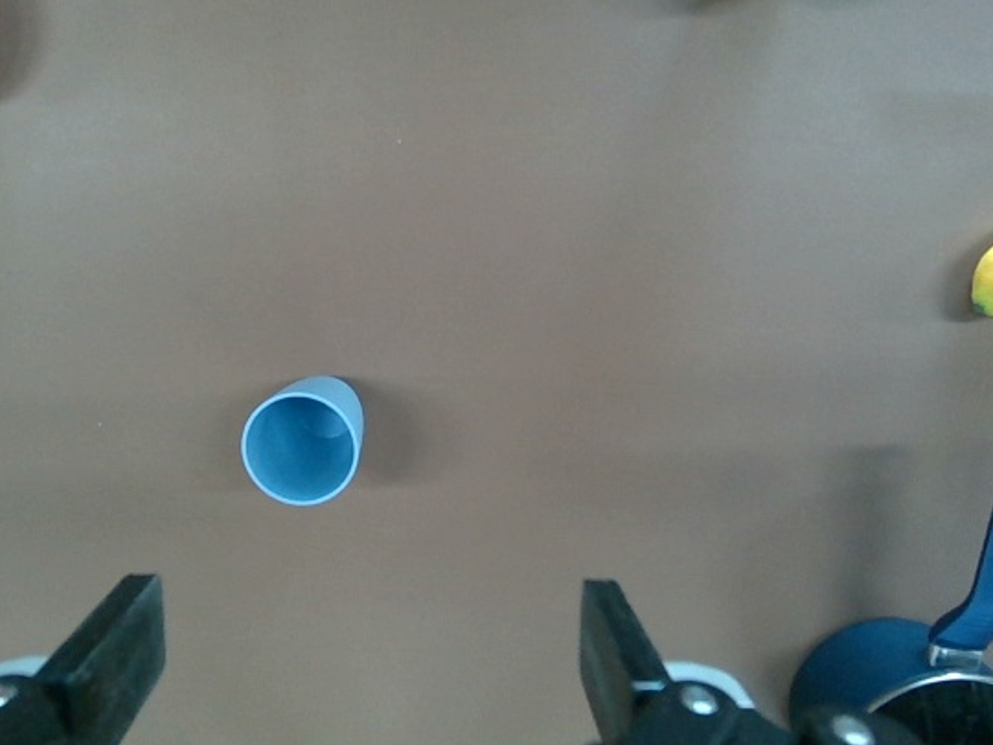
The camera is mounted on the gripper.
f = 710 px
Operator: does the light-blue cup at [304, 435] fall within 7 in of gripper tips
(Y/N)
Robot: N
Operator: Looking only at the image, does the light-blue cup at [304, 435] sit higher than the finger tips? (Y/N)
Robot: Y
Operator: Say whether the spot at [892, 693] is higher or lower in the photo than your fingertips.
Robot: lower
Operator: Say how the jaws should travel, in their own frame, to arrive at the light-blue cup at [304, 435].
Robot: left 3.2 in, down 2.4 in and forward 15.3 in
